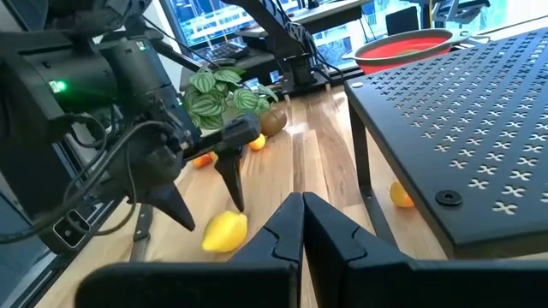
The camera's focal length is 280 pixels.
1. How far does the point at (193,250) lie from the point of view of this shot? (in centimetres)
33.3 cm
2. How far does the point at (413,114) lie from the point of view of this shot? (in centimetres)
18.5 cm
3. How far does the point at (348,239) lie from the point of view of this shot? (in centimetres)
6.7 cm
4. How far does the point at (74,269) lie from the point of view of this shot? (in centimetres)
36.3 cm
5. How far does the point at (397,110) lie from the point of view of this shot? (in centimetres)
19.5 cm
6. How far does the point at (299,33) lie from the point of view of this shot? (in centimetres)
64.6 cm
